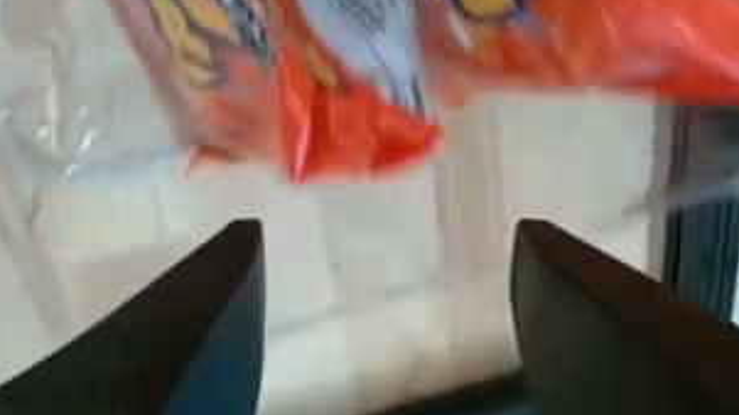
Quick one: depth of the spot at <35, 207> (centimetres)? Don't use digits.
Twenty-five centimetres

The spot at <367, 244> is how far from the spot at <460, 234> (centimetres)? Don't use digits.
Four centimetres

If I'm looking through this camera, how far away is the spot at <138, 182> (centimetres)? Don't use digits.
Twenty-five centimetres

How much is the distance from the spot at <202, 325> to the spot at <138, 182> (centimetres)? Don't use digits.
Nineteen centimetres

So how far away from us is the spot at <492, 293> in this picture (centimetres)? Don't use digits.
Thirty-two centimetres

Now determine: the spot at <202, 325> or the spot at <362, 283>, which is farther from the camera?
The spot at <362, 283>

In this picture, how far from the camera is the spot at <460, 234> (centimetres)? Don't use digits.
Thirty centimetres

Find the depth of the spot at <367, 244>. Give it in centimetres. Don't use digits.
Twenty-nine centimetres

